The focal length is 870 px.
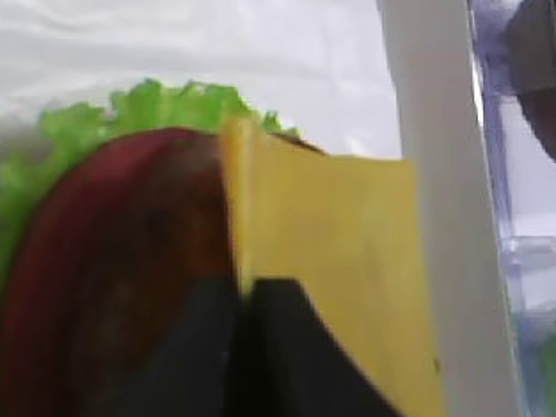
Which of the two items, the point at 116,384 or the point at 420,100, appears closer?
the point at 116,384

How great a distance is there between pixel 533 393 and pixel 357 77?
13.8 centimetres

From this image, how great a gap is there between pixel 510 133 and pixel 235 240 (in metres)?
0.23

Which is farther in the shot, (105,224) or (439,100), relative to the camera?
(439,100)

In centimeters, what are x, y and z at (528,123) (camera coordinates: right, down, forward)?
(9.2, -3.2, 32.4)

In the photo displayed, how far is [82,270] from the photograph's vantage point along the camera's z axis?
0.14m

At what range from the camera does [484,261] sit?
262 mm

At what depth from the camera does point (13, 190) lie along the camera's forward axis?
14.1 centimetres

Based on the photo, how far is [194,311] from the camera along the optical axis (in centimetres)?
10.6

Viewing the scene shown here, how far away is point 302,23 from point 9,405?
141 millimetres

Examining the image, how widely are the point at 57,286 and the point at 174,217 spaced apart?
21 millimetres

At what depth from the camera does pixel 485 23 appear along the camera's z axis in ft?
1.06

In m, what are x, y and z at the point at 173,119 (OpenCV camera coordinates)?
(-0.020, -0.017, 0.166)

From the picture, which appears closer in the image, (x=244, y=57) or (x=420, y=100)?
(x=244, y=57)

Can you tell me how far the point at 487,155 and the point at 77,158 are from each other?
0.15 metres

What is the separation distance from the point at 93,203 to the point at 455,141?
0.15 meters

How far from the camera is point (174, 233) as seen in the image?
138 millimetres

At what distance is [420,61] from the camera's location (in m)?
0.27

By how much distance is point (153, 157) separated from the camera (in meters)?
0.15

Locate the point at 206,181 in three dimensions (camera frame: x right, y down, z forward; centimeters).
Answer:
(-1.2, -0.4, 14.5)

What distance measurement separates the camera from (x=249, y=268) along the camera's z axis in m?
0.12

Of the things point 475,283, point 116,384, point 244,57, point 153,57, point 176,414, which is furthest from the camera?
point 475,283

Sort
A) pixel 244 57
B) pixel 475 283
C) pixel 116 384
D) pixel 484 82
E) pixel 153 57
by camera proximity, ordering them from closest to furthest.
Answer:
1. pixel 116 384
2. pixel 153 57
3. pixel 244 57
4. pixel 475 283
5. pixel 484 82
